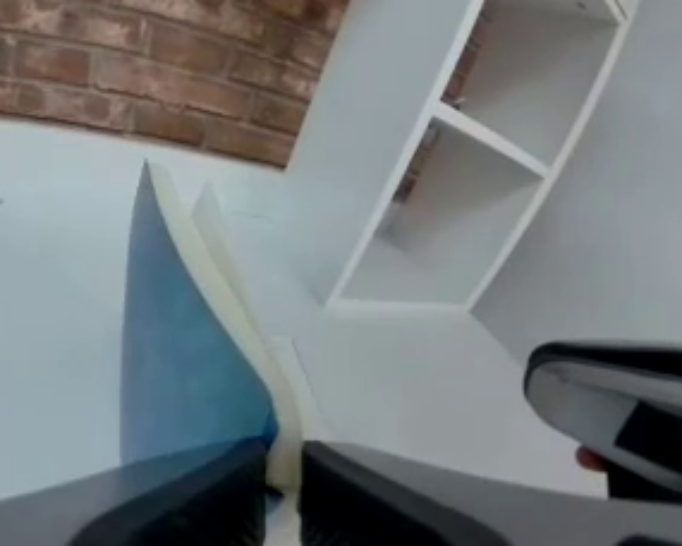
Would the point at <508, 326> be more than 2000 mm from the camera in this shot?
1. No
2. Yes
1.
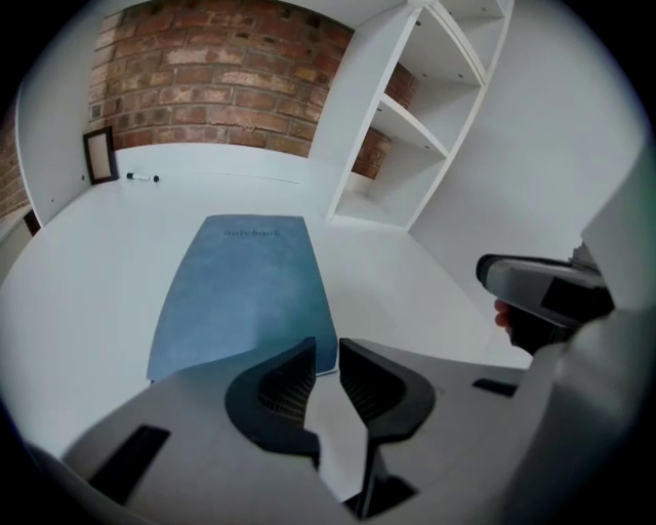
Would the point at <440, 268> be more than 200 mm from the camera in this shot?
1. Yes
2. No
1.
